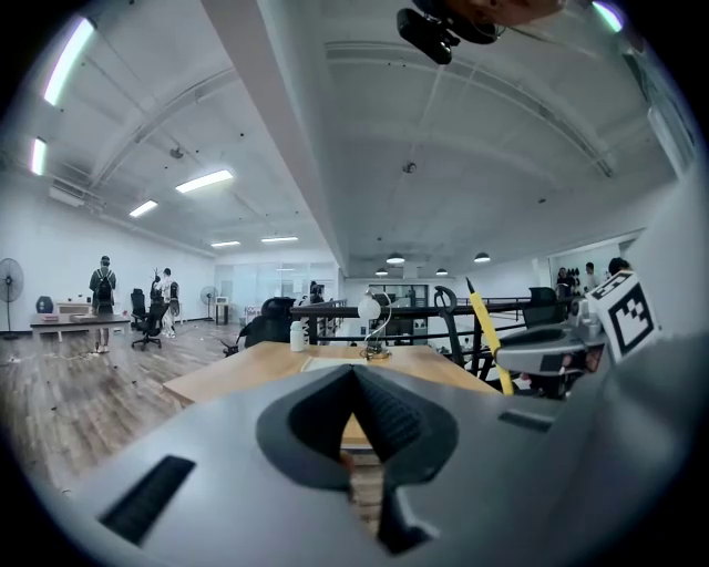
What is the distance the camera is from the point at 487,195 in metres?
3.086

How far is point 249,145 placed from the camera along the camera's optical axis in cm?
208.1

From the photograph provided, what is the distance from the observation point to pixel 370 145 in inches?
88.89

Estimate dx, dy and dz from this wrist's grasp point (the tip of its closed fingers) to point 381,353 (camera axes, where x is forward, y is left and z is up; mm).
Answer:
(787, -150, -348)

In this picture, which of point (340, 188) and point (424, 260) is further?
point (424, 260)

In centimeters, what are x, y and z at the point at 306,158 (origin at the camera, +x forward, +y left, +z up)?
(111.5, 37.5, 98.6)

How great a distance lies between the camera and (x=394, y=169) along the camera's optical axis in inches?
108.54

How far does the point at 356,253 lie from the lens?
19.563 ft

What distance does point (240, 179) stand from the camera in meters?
2.848

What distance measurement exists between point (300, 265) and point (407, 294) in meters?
4.022

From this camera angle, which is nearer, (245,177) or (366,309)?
(366,309)

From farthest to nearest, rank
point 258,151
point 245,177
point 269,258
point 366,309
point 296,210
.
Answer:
1. point 269,258
2. point 296,210
3. point 245,177
4. point 258,151
5. point 366,309

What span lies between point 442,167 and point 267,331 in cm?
376.3

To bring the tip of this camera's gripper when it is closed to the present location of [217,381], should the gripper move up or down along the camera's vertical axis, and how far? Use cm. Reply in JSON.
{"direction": "down", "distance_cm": 32.6}

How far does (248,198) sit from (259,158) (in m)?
1.433

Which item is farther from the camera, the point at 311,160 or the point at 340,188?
the point at 340,188

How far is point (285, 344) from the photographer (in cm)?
107.0

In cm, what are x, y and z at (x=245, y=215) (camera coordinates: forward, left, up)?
(420.7, 318.2, 200.0)

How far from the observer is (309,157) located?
43.79 inches

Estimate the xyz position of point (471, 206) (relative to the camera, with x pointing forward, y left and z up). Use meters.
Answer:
(3.587, -3.055, 1.999)

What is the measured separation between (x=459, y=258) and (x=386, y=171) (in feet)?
15.918

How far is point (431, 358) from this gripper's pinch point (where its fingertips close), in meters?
0.926

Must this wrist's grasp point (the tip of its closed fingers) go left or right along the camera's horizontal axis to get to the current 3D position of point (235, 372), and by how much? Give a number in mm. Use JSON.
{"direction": "left", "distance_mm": 521}

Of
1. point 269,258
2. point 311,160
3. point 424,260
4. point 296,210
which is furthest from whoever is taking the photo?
point 424,260

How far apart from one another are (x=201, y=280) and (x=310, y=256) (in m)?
4.092

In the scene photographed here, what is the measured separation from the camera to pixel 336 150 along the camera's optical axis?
7.633 ft

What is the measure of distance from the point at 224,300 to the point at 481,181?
26.444 feet
